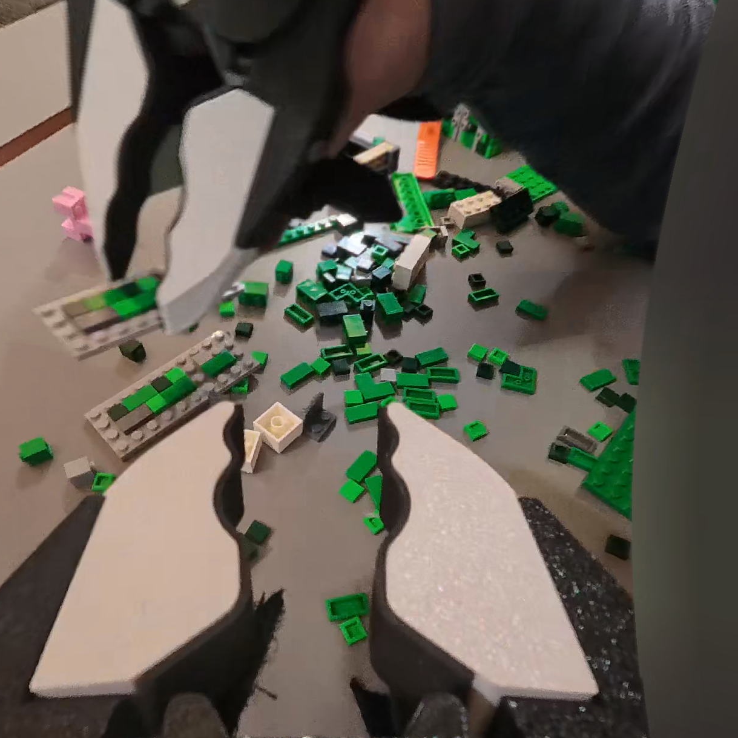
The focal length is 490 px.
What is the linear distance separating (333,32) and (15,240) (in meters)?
0.258

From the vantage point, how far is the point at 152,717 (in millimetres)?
55

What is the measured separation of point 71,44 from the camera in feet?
0.549

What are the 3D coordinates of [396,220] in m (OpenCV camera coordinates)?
(0.009, -0.055, 0.201)

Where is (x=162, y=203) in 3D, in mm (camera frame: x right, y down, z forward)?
(-139, -107, 331)

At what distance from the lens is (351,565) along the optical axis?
18.7 cm

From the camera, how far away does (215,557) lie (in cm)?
7.4

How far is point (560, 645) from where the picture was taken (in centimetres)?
6.6

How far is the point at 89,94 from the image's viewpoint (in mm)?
170

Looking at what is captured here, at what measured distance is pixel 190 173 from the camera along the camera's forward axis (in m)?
0.162

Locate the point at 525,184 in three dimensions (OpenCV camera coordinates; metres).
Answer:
(0.105, -0.123, 0.379)

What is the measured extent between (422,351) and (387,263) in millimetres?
64

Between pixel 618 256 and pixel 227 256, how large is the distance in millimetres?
269

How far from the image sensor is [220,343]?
0.248 meters

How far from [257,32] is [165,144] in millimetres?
77

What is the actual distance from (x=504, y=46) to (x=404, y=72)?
0.046 meters

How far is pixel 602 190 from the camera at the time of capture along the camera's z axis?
277mm

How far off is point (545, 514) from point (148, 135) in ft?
0.573
